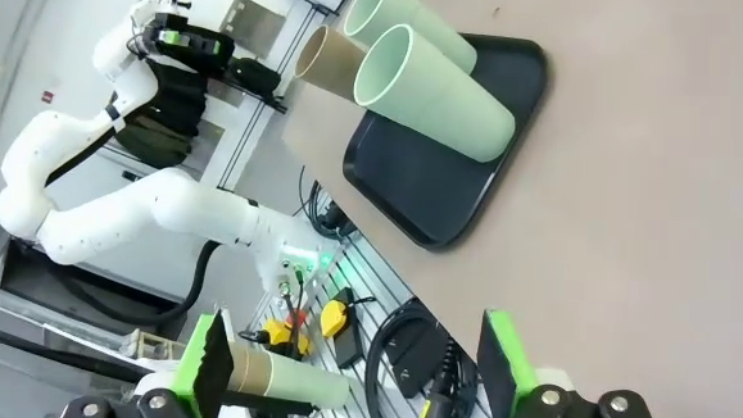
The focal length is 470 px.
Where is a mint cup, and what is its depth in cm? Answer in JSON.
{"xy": [407, 82], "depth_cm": 39.4}
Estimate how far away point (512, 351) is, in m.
0.118
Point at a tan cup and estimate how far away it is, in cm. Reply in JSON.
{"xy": [330, 59], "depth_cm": 60.1}
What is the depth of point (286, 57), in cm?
426.0
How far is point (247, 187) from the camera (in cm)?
424.2
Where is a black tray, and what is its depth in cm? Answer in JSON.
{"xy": [433, 190], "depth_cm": 55.3}
